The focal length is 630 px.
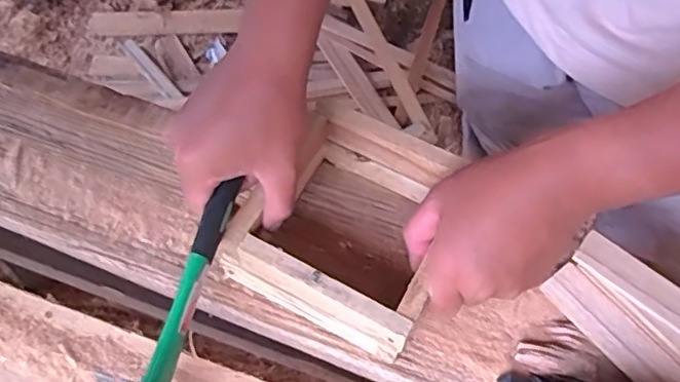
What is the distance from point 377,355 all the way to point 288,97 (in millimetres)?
207

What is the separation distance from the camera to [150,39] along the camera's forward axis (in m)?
1.466

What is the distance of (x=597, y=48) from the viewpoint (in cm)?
48.6

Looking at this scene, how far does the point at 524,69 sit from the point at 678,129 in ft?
0.714

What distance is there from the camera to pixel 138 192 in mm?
548

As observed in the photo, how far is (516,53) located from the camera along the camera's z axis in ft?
1.840

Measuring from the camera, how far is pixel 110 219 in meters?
0.535

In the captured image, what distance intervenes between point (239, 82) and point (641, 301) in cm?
33.2

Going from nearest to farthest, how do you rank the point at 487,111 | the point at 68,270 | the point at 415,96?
the point at 68,270
the point at 487,111
the point at 415,96

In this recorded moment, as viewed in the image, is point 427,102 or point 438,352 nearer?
point 438,352

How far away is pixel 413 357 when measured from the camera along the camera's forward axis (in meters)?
0.481

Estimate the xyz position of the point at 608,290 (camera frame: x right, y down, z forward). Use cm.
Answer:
(20.2, 7.5, 47.2)

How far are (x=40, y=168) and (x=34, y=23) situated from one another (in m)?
1.084

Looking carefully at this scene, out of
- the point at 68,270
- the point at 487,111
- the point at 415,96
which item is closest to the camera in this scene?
the point at 68,270

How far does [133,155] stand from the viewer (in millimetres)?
565

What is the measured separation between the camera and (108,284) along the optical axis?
605 mm

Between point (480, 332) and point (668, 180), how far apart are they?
19.0 centimetres

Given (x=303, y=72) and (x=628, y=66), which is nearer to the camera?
(x=303, y=72)

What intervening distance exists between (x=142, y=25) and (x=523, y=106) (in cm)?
109.8

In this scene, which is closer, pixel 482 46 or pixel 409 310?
pixel 409 310

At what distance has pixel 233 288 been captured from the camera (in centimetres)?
50.7

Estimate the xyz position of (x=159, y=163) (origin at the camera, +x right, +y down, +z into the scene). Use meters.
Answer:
(-0.161, -0.024, 0.562)

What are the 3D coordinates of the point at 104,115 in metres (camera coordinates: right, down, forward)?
(-0.220, -0.070, 0.586)
